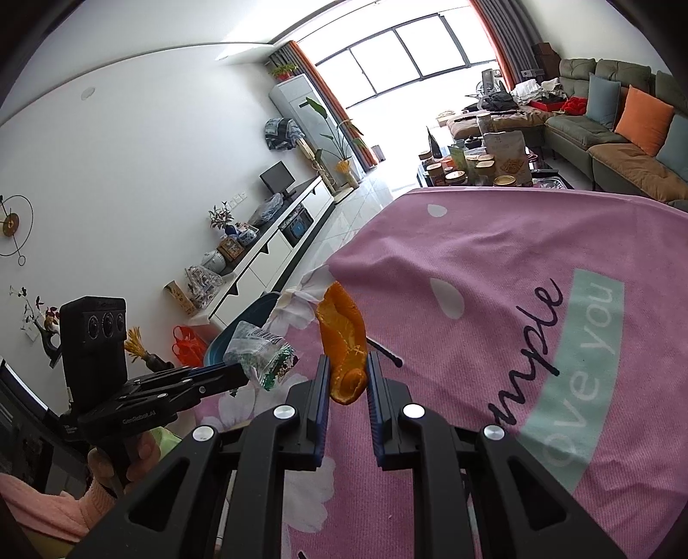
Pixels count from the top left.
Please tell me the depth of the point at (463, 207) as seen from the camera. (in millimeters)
280 millimeters
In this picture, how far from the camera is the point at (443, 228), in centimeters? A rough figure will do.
27 centimeters
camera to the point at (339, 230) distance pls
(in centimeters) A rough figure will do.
228 centimeters
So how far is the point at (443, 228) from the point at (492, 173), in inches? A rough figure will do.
27 inches
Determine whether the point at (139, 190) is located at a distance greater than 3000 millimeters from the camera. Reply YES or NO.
NO
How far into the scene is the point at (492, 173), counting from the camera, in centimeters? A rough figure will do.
72 centimeters
